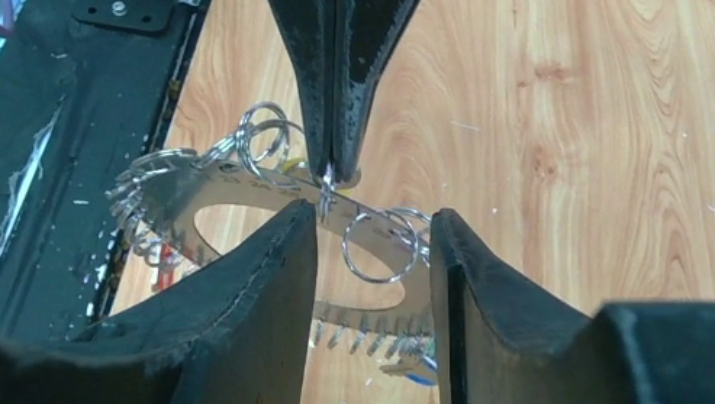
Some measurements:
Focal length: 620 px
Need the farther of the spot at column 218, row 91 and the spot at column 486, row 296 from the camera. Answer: The spot at column 218, row 91.
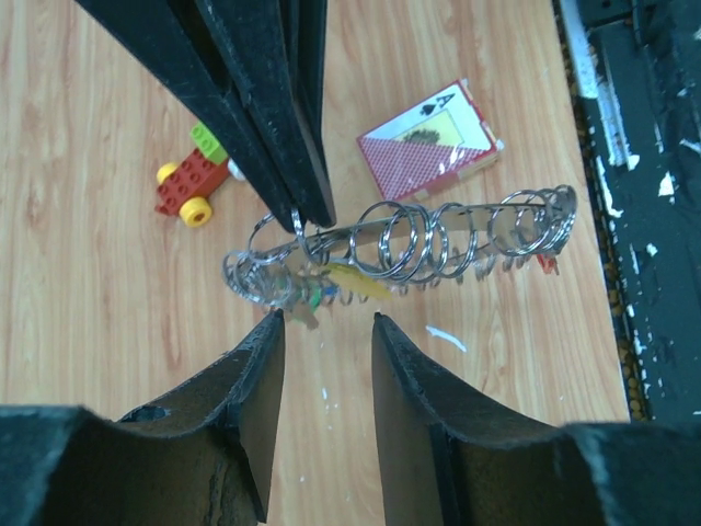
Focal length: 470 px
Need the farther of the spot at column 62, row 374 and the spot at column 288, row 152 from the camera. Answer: The spot at column 62, row 374.
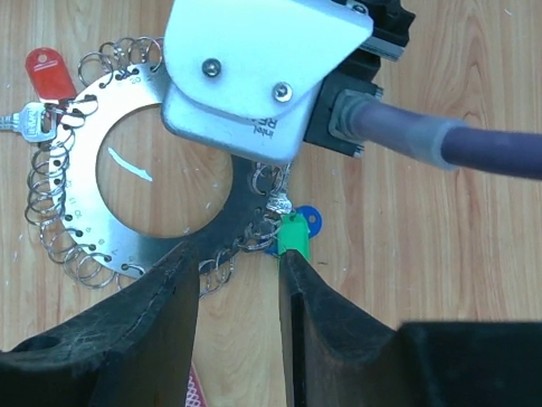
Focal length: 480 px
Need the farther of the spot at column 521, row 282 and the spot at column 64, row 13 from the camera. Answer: The spot at column 521, row 282.
